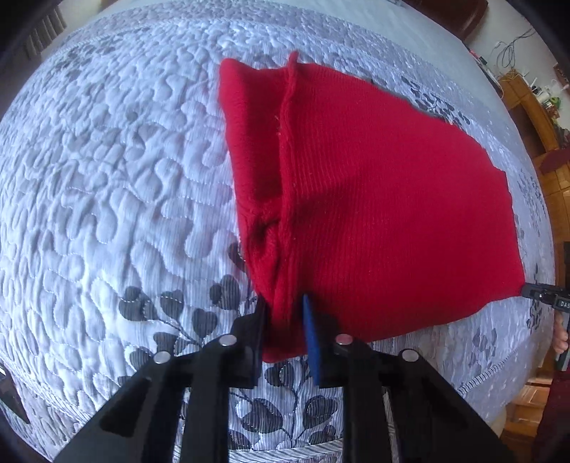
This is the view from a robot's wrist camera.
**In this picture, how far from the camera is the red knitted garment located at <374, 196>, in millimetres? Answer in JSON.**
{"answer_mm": 149}

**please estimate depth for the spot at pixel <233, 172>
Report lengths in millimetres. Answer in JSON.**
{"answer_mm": 130}

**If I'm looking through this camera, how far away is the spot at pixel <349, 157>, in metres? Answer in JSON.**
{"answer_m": 0.149}

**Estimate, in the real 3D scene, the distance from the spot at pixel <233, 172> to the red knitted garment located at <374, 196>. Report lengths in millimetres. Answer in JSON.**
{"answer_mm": 100}

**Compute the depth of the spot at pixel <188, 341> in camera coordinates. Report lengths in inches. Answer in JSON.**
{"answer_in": 4.3}

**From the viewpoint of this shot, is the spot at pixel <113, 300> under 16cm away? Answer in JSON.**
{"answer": true}

